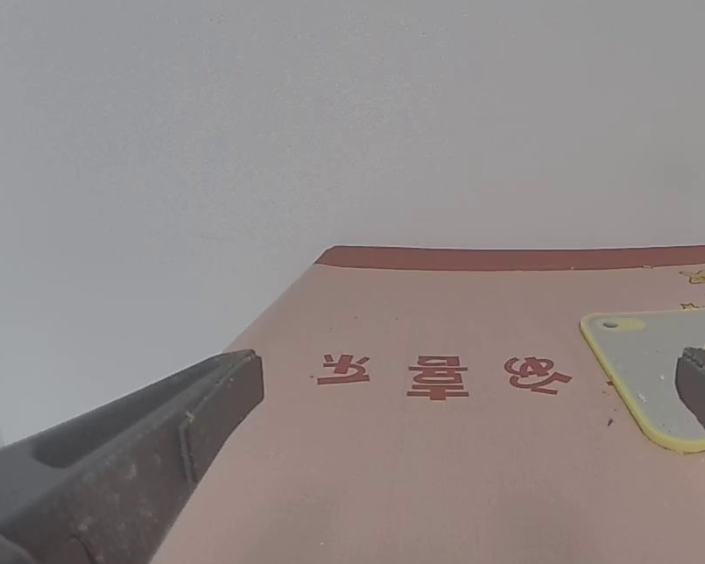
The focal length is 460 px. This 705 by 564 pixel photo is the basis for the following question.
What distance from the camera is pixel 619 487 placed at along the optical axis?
20.6cm

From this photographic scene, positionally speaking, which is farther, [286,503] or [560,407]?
[560,407]

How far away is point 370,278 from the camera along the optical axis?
1.799 feet

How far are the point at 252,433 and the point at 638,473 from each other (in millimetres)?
212

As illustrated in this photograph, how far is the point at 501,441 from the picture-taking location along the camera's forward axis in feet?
0.845

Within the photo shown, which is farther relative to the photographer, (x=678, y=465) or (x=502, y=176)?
(x=502, y=176)

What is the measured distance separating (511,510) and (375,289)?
326 mm

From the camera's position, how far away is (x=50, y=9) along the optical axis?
691 millimetres

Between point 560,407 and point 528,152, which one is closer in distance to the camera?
point 560,407

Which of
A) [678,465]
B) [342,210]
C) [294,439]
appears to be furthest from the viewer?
[342,210]

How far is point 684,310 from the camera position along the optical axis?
0.374m

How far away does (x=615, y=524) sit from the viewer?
0.185 meters

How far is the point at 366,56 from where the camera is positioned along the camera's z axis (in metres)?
0.599

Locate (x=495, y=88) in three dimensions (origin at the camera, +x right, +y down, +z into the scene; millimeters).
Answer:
(197, -267, 578)

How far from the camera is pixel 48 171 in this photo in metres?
0.779

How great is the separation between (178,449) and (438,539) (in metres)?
0.153

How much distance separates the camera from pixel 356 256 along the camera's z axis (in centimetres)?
63.7

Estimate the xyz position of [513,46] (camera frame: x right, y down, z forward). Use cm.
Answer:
(22.1, -32.6, 55.3)

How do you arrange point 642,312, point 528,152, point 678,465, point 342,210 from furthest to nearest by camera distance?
1. point 342,210
2. point 528,152
3. point 642,312
4. point 678,465

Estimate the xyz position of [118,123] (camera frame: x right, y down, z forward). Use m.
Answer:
(-0.401, -0.237, 0.714)

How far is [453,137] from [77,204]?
663mm

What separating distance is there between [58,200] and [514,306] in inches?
31.31

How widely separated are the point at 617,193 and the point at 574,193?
0.225 feet
